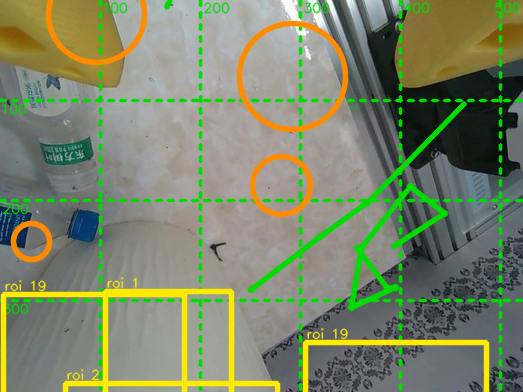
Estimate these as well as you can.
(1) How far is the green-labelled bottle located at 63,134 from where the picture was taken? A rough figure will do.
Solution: 10 in
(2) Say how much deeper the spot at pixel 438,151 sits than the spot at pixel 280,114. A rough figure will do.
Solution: 3 in
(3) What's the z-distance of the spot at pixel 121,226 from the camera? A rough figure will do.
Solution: 14 in
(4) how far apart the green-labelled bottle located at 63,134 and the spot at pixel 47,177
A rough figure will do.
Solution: 3 in
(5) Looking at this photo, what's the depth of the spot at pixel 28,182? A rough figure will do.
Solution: 12 in
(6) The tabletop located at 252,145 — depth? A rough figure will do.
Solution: 15 in
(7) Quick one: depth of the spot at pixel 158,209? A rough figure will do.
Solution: 15 in
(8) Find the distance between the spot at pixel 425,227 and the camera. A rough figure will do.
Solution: 21 in
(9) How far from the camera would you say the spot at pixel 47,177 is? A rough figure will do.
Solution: 13 in
